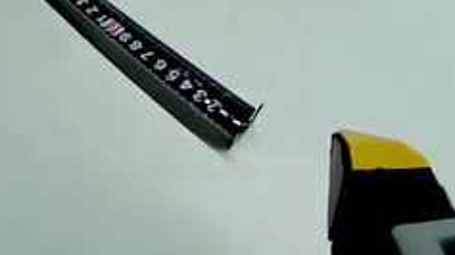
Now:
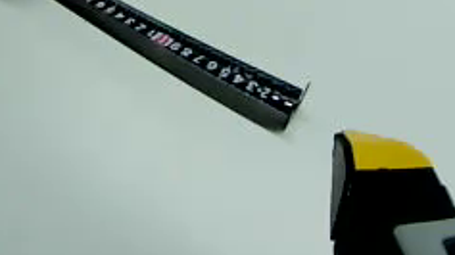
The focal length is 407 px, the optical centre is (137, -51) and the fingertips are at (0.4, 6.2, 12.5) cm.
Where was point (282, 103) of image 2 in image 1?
[230, 120]
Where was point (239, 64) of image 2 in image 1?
[189, 67]
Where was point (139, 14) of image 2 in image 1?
out of view
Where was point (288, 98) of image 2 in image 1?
[237, 117]
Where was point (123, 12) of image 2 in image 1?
out of view
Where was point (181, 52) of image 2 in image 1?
[129, 45]
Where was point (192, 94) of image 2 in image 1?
[138, 95]
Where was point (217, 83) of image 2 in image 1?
[162, 87]
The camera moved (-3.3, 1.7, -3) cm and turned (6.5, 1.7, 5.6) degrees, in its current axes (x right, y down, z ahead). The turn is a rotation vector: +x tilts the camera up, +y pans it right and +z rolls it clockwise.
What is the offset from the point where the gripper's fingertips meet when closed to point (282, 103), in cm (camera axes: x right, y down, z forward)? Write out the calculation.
In image 1: (230, 120)
Lens distortion: large, but it mostly cancels out here
With the camera's turn undone = (230, 120) rotated by (-6.5, -1.7, -5.6) degrees = (241, 166)
Disparity in y = 166 − 103 = 63 px
Pixels from centre = 166 − (-51) = 217 px
Depth = (focal length × move down − pixels from centre × move ahead) ÷ disparity = (407 × 1.7 − 217 × (-3)) ÷ 63 = (691.9 − (-651)) ÷ 63 = 1342.9 ÷ 63 = 21.3 cm
Right of the camera ≈ 8.4 cm
Down from the camera ≈ 8.9 cm
From the fingertips = (right, down, depth) − fingertips = (8.4, 8.9, 21.3) − (0.4, 6.2, 12.5) = (8.0, 2.7, 8.8) cm
If I closed now, would that point be between the fingertips? no
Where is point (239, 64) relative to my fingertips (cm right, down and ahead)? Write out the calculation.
In image 1: (189, 67)
Lens distortion: small
With the camera's turn undone = (189, 67) rotated by (-6.5, -1.7, -5.6) degrees = (193, 113)
Disparity in y = 113 − 64 = 49 px
Pixels from centre = 113 − (-51) = 164 px
Depth = (focal length × move down − pixels from centre × move ahead) ÷ disparity = (407 × 1.7 − 164 × (-3)) ÷ 49 = (691.9 − (-492)) ÷ 49 = 1183.9 ÷ 49 = 24.2 cm
Right of the camera ≈ 6.3 cm
Down from the camera ≈ 7.2 cm
From the fingertips = (right, down, depth) − fingertips = (6.3, 7.2, 24.2) − (0.4, 6.2, 12.5) = (5.9, 1.0, 11.7) cm
If I closed now, would that point be between the fingertips? no
